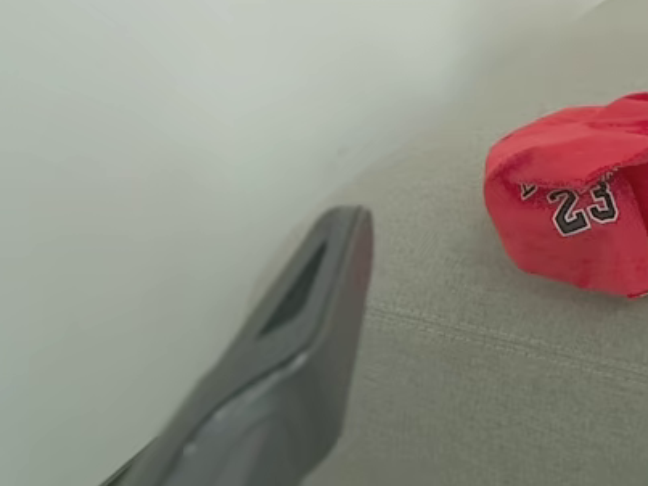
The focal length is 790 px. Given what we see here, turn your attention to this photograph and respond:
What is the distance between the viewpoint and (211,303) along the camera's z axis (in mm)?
882

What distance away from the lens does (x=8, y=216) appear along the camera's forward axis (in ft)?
2.30

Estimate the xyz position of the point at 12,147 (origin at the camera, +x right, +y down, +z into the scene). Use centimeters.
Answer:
(-23.7, -7.7, 69.0)

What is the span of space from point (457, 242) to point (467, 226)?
0.054 feet

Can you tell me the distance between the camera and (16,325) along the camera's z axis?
2.389 feet

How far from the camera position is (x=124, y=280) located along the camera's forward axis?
79.5cm

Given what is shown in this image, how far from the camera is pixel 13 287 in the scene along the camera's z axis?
718mm

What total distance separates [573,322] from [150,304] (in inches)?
19.48

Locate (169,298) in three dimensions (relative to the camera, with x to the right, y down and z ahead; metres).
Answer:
(-0.143, 0.053, 0.839)

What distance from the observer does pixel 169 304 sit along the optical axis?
84.1cm

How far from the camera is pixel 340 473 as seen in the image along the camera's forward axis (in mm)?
548

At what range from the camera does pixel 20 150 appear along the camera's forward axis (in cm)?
69.4

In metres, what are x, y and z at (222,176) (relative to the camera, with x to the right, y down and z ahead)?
(-0.098, -0.070, 0.856)

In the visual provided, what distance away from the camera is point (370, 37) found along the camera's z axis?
984 millimetres

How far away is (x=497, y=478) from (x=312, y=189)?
21.76 inches

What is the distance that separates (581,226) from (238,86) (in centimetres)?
52.5

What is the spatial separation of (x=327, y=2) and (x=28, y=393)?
497 mm
